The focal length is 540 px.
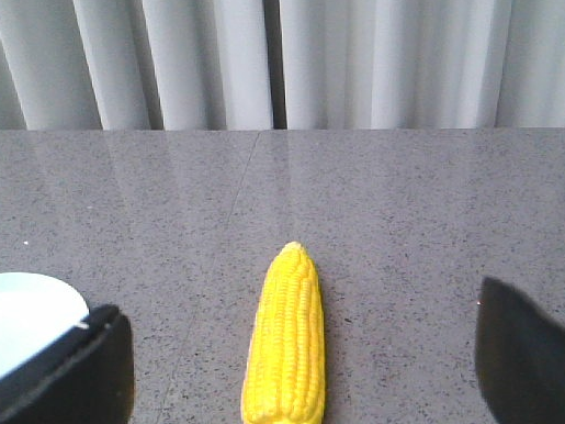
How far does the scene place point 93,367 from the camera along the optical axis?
99 mm

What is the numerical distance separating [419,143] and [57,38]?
19.51 inches

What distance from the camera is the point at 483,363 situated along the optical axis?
116 millimetres

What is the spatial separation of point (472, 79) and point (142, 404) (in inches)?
21.23

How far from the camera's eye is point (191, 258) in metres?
0.504

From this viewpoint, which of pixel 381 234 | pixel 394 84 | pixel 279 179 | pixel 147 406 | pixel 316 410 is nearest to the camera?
pixel 316 410

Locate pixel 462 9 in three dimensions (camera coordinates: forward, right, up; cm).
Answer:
(63.8, 21.6, 24.3)

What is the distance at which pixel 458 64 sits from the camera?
0.675m

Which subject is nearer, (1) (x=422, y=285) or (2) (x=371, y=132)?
(1) (x=422, y=285)

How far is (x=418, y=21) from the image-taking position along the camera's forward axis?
0.655 m

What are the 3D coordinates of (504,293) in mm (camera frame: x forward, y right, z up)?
(112, 46, -17)

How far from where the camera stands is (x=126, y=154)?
0.696 m

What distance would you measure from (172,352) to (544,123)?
22.44 inches

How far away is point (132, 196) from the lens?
0.607m

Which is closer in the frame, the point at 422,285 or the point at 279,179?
the point at 422,285

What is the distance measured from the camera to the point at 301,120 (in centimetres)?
73.8

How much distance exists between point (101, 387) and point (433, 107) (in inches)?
26.69

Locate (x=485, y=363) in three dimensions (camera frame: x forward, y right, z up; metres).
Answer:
(0.114, 0.043, -0.032)

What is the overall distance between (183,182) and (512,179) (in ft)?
1.207

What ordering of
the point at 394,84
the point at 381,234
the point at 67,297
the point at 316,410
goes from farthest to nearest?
the point at 394,84 > the point at 381,234 > the point at 67,297 > the point at 316,410

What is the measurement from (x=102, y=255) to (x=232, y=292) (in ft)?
0.462

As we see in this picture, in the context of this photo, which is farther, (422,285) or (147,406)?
(422,285)

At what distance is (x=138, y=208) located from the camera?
58.4cm
